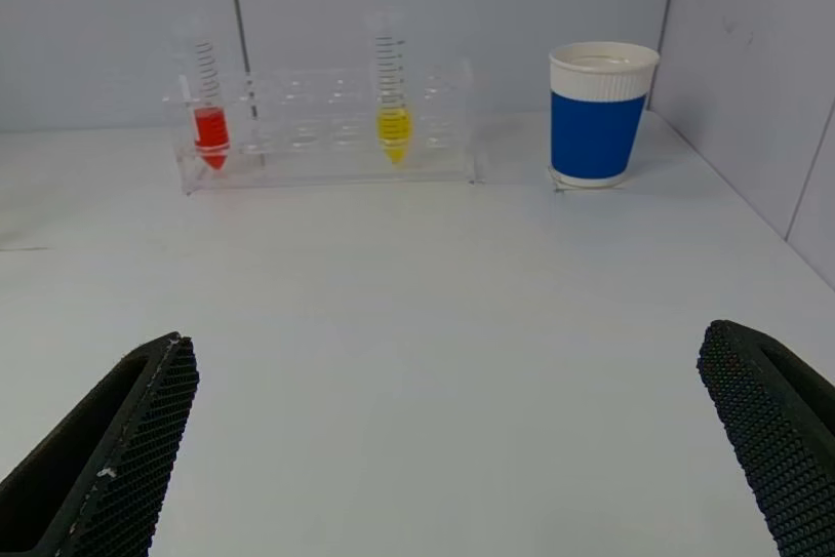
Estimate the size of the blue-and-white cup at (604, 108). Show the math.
True size ≈ 11.0 cm
Endpoints: (604, 42), (604, 186)
Apparent size = 186 − 42 = 144 px
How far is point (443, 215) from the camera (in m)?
0.490
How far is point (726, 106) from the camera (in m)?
0.517
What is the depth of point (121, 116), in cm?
68.1
